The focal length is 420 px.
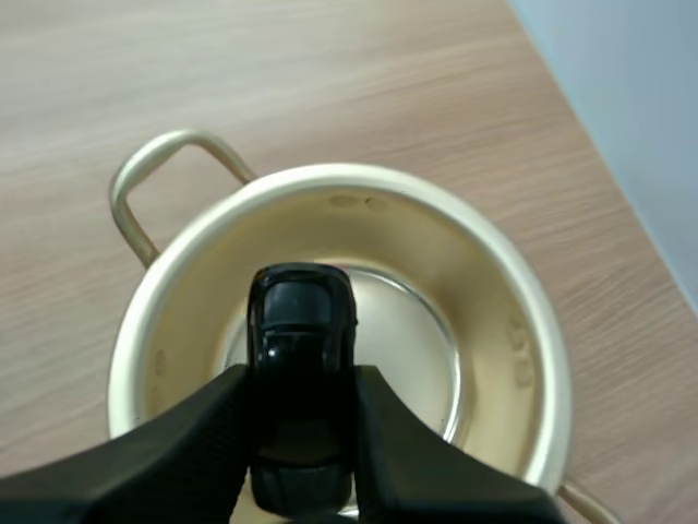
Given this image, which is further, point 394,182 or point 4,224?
point 4,224

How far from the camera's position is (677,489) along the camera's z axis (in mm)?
206

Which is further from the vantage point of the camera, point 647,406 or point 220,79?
point 220,79

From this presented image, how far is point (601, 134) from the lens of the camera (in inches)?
10.41

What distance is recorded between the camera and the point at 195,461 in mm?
76

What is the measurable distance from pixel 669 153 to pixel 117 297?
1.001 feet

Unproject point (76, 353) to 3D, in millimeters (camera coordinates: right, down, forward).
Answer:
(-140, 44, 213)

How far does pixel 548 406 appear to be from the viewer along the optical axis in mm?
148

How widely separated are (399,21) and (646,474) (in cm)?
31.2

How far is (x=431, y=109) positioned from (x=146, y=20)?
0.20 meters

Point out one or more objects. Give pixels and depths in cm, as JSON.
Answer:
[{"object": "small black toy car", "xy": [301, 366], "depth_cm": 10.4}]

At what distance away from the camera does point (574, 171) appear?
0.860ft

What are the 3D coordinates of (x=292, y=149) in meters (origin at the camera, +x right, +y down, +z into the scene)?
(-0.036, -0.071, 0.257)

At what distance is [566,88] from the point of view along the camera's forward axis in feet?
0.92

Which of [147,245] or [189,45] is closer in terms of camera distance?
[147,245]

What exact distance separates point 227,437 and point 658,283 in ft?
0.83

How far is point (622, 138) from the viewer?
0.25m

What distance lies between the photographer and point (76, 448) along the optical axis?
0.20 metres
